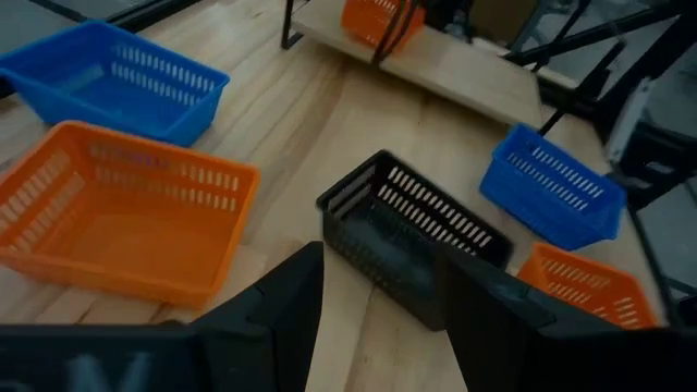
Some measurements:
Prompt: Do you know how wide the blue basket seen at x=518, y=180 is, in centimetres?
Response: Around 15.3 centimetres

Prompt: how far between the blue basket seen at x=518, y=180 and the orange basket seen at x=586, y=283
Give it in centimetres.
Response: Around 12.6 centimetres

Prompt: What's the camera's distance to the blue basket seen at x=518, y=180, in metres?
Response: Around 0.402 metres

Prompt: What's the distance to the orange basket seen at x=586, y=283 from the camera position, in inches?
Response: Around 13.6 inches

